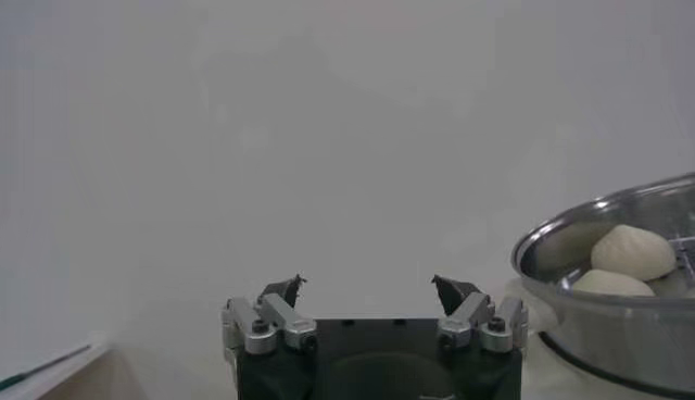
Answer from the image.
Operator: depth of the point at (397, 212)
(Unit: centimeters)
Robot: I'd say 63.9 cm.
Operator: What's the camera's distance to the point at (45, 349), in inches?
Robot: 25.9 in from the camera.
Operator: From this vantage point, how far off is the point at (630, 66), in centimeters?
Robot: Around 61.8 cm.
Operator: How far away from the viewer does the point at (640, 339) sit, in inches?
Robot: That's 9.7 in.
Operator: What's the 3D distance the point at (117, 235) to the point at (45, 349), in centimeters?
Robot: About 26.1 cm, straight-line.
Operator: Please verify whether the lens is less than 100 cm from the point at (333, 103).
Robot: Yes
